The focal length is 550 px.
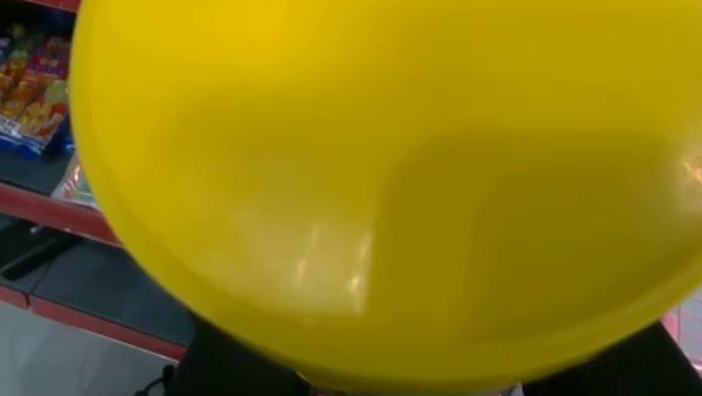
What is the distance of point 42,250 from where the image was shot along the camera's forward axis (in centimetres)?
108.7

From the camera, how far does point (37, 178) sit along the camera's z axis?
724mm

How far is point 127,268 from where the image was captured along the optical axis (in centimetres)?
110.7

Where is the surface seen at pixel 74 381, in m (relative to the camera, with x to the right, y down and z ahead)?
(-0.544, 0.360, 1.092)

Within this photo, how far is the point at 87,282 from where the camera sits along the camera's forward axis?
3.583 ft

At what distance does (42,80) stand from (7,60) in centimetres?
7.4

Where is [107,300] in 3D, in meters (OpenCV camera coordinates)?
(-0.475, 0.198, 1.076)

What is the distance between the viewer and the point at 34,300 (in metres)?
1.088

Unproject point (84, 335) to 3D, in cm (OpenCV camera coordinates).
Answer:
(-54.3, 27.8, 112.7)

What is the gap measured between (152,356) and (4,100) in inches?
22.68

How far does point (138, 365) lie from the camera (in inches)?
43.25

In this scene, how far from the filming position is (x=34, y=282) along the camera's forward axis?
109.3cm

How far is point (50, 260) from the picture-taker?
1.110 metres

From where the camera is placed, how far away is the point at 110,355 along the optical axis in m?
1.108

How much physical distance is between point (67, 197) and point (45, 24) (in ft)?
1.001
